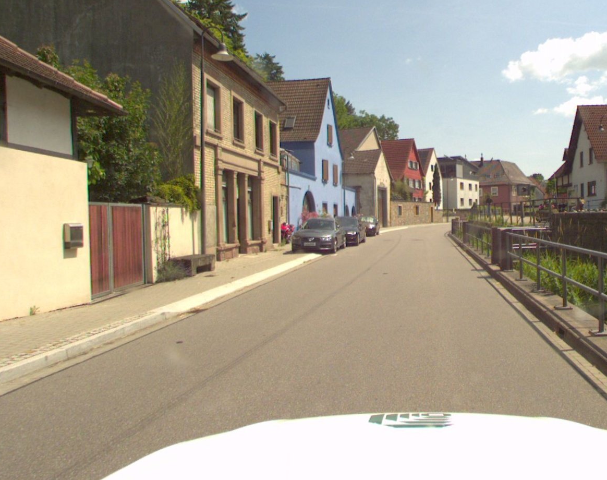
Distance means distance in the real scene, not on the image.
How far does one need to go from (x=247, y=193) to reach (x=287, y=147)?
570 inches

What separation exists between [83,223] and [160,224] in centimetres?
332

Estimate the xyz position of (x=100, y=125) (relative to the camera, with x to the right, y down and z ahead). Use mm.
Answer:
(-4822, -2830, 13705)

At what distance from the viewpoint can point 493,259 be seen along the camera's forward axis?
14287 millimetres

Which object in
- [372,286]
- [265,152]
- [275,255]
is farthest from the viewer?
[265,152]

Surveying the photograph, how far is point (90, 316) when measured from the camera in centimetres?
860

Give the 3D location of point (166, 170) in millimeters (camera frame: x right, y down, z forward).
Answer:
(-3848, -2051, 15999)

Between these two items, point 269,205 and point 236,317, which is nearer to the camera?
point 236,317

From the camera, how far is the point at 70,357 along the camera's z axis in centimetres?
653

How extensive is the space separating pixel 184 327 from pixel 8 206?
129 inches

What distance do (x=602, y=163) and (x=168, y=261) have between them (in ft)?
110

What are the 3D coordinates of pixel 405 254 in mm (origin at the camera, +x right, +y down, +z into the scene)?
(4253, 575, 20274)

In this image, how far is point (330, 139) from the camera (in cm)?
3848

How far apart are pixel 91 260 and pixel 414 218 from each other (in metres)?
54.1

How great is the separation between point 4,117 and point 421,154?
7135 centimetres

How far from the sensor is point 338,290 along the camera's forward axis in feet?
36.3

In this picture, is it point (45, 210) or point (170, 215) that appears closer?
point (45, 210)

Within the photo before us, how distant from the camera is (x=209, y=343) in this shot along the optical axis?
686 centimetres

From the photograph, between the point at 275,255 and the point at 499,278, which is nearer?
the point at 499,278

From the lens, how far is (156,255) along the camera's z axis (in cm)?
1354

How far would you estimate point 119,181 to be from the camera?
13860 mm

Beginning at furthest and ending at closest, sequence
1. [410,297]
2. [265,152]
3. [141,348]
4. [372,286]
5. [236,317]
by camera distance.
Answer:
[265,152], [372,286], [410,297], [236,317], [141,348]

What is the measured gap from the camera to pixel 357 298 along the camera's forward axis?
32.8 feet
